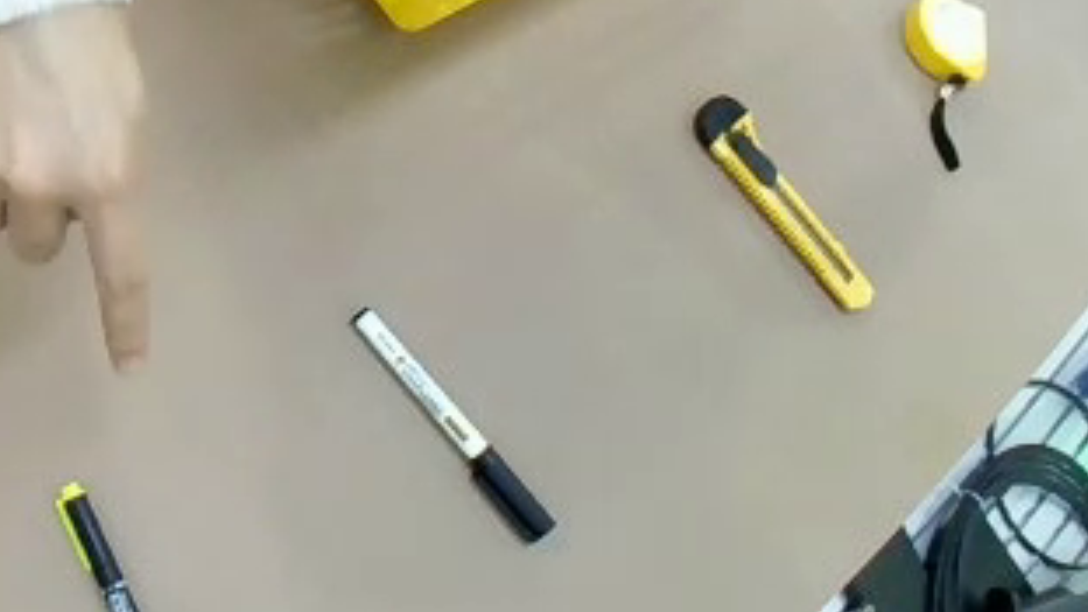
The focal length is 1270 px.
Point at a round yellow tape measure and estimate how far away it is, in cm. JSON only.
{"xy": [942, 29], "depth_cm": 75.7}
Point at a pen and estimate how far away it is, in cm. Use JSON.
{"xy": [484, 459], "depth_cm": 58.9}
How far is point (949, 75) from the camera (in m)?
0.760
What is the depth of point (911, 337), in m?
0.698
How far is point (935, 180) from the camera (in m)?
0.744
